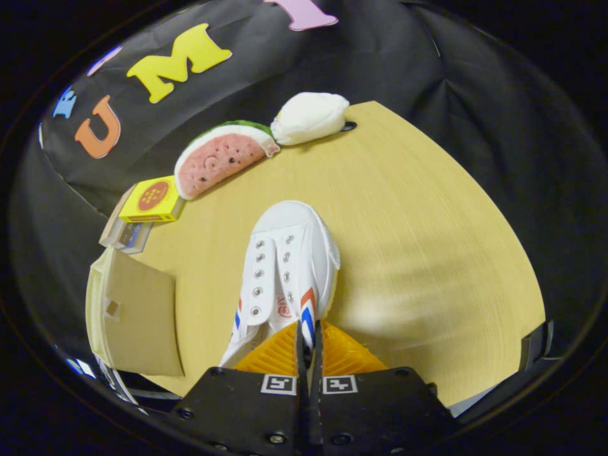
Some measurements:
Please determine how far apart point (331, 320) and point (201, 177) are. Give it in centimeters.
46.1 cm
How far is point (460, 270) from where the picture was taken? Give it in centimeters.
18.9 cm
i need the depth for point (370, 267)
Give it in centimeters.
23.9 cm
Give me the depth of point (484, 218). Give it in centimeters.
20.4 cm
Answer this for the image: point (331, 320) closer to the camera than point (201, 177)? Write 1 for yes and 0 for no.
1
I'm checking: point (387, 278) further than 37 cm from the camera? Write 1 for yes and 0 for no.
0
Checking: how far is point (291, 104) from my camera right now? Give it in centimeters.
37.7 cm
